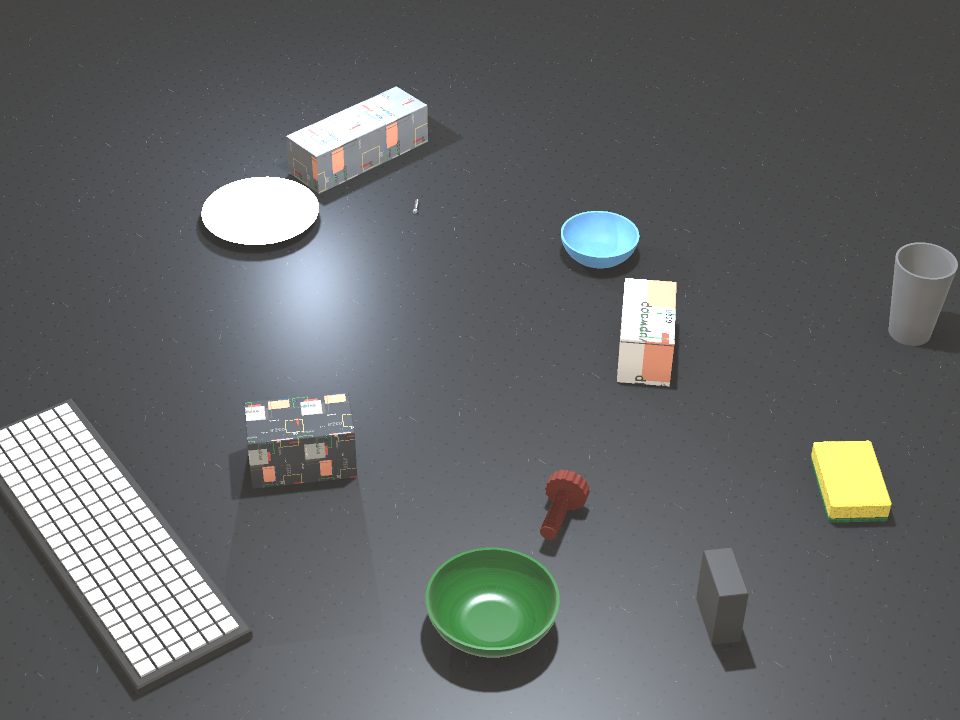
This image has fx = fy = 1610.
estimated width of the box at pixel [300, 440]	0.12 m
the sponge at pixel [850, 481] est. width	0.07 m
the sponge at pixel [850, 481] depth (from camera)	1.81 m
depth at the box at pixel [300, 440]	1.79 m
